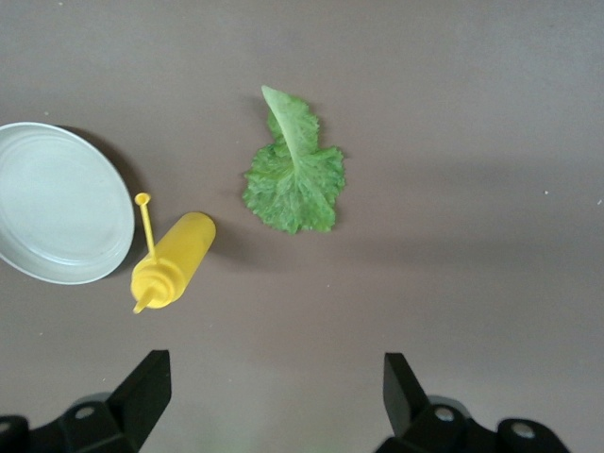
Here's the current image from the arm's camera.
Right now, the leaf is 268 millimeters from the gripper tips.
